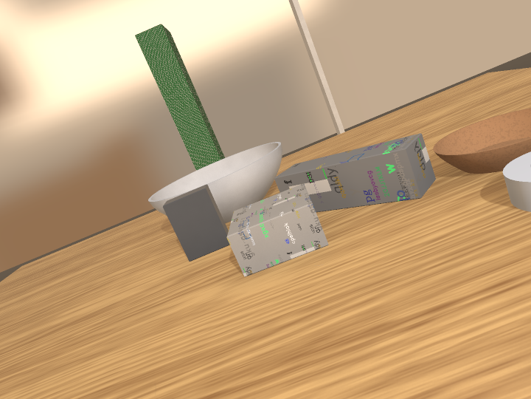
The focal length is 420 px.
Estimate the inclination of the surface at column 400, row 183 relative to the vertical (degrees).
Approximately 0°.

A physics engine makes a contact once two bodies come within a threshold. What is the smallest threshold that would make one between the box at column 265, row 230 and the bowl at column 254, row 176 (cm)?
Approximately 6.0 cm.

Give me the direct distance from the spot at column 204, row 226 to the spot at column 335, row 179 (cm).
Approximately 13.0 cm.

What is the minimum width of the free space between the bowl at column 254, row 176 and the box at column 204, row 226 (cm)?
Approximately 1.2 cm.

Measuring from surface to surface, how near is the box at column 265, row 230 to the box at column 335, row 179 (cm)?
Approximately 1.4 cm.

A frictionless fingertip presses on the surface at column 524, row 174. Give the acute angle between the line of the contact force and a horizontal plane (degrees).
Approximately 90°.

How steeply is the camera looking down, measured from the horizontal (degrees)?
Approximately 13°.

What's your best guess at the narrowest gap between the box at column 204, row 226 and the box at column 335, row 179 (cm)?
Approximately 6.2 cm.

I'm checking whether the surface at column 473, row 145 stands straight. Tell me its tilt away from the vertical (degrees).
Approximately 40°.

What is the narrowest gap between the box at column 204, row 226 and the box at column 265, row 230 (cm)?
Approximately 2.8 cm.

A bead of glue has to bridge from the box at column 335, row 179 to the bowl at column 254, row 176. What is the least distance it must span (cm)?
Approximately 3.4 cm.

